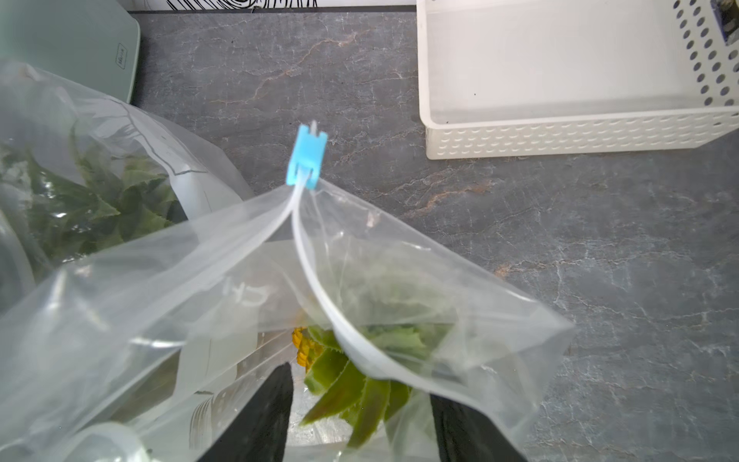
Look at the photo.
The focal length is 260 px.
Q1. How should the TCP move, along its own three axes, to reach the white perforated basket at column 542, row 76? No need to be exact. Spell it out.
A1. Nine inches right, four inches up, thirteen inches forward

